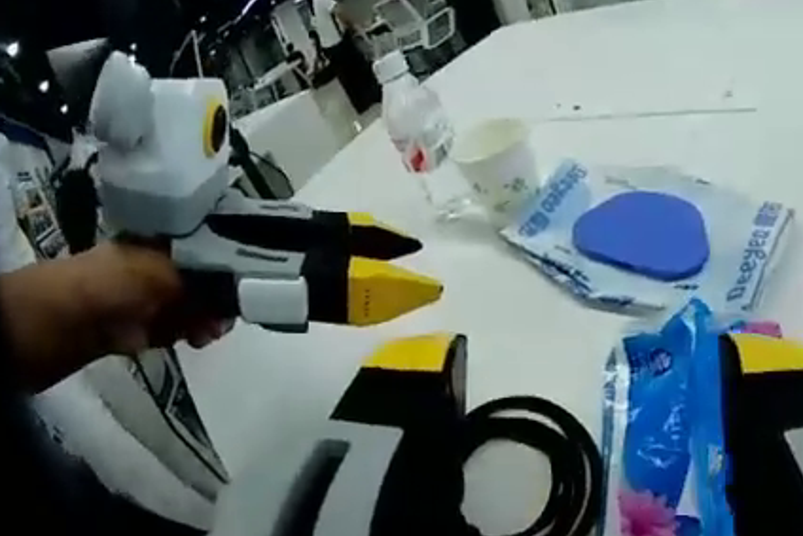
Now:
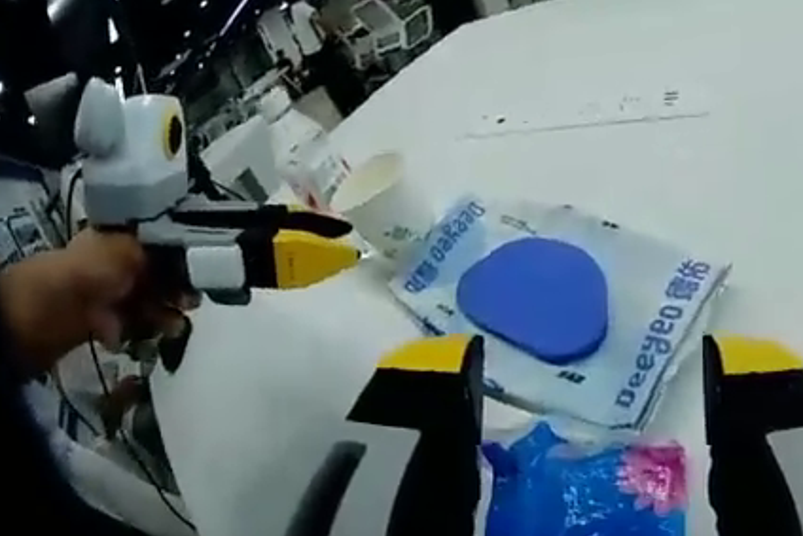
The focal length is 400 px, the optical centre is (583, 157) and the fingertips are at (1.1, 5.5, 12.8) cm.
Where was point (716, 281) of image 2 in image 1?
[787, 217]
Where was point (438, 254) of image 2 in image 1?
[548, 207]
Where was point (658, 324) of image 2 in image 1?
[753, 241]
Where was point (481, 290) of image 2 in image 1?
[597, 231]
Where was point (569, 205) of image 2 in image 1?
[663, 168]
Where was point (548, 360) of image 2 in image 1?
[664, 279]
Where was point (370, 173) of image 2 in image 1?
[489, 135]
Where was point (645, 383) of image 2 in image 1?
[751, 279]
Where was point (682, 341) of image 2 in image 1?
[771, 254]
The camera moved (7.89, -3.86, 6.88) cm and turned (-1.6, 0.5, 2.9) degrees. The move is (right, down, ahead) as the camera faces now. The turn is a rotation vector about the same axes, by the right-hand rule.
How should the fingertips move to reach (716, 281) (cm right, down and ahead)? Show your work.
In image 1: (787, 217)
Lens distortion: significant, but it mostly cancels in the depth
Without the rotation = (787, 217) rotated by (1.6, -0.5, -2.9) degrees = (784, 195)
Disparity in y = 195 - 281 = -86 px
Pixels from centre = 195 - 157 = 38 px
Depth = (focal length · move down - pixels from centre · move ahead) / disparity = (400 · (-3.86) - 38 · 6.88) / (-86) = (-1544 - 261.44) / (-86) = -1805.44 / (-86) = 21.0 cm
Right of the camera ≈ 7.5 cm
Down from the camera ≈ 6.9 cm
Offset = (right, down, depth) - fingertips = (7.5, 6.9, 21.0) - (1.1, 5.5, 12.8) = (6.4, 1.4, 8.2) cm
If I closed now, would that point be between the fingertips? no
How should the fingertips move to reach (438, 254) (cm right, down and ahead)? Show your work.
In image 1: (548, 207)
Lens distortion: too large to triangulate
Depth by eye ≈ 28.4 cm
Right of the camera ≈ -11.0 cm
Down from the camera ≈ 7.4 cm
Offset = (right, down, depth) - fingertips = (-11.0, 7.4, 28.4) - (1.1, 5.5, 12.8) = (-12.1, 1.9, 15.6) cm
If I closed now, would that point be between the fingertips? no
